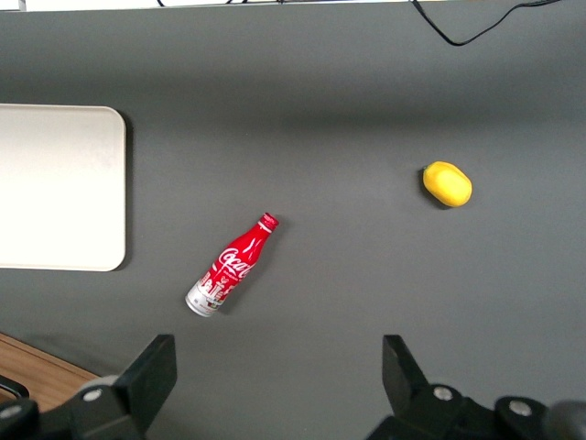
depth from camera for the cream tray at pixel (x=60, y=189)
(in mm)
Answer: 583 mm from the camera.
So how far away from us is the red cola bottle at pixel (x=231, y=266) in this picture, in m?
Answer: It's roughly 0.539 m from the lens.
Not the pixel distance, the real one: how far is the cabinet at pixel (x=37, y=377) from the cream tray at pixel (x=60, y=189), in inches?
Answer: It comes to 11.8 in.
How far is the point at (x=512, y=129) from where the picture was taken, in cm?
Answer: Roughly 57.0 cm from the viewpoint.
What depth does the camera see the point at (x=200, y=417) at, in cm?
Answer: About 60.5 cm from the camera.
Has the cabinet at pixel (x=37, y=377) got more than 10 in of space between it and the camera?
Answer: yes
